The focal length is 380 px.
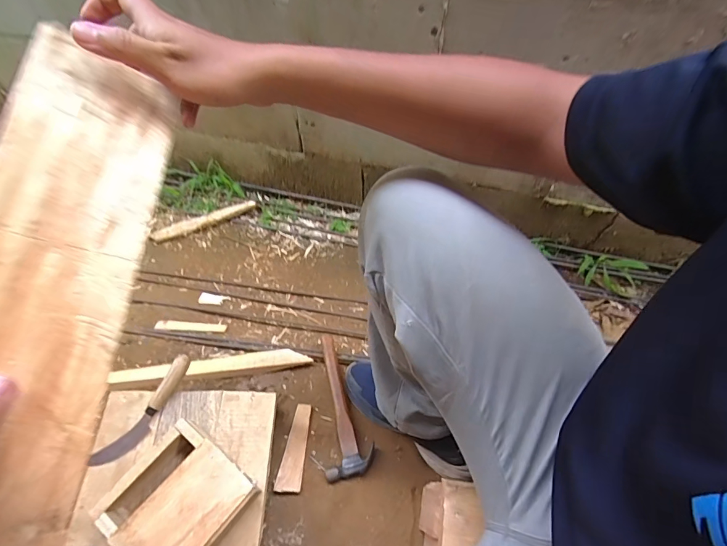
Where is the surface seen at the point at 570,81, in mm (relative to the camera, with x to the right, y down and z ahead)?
(168, -155, 307)

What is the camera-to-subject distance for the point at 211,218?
1070mm

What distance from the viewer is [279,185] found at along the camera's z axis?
1080 mm

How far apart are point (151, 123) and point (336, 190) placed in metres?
0.734

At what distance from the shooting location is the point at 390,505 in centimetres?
63.3

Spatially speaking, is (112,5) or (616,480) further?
(112,5)

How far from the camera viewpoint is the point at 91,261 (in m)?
0.276

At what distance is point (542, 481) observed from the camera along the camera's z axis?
38.4 cm

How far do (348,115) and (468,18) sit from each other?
42.1cm

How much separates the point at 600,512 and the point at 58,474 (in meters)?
0.362

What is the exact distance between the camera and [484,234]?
0.362 m

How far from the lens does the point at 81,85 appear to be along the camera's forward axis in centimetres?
28.9

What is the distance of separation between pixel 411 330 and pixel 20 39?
1176mm

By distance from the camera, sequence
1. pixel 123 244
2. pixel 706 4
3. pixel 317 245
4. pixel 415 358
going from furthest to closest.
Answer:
pixel 317 245 > pixel 706 4 > pixel 415 358 > pixel 123 244

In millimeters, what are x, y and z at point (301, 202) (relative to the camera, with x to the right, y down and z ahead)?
(-178, -202, 1096)

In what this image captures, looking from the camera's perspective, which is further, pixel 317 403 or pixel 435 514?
pixel 317 403

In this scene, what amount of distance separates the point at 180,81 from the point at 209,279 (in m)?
0.730

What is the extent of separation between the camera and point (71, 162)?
0.278m

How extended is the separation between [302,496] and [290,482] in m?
0.035

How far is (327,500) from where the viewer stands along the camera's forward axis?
2.065 feet

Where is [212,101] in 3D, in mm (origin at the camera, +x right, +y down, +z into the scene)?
(-123, -139, 310)

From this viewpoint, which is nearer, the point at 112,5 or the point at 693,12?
the point at 112,5

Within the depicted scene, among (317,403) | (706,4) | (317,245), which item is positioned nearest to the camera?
(706,4)
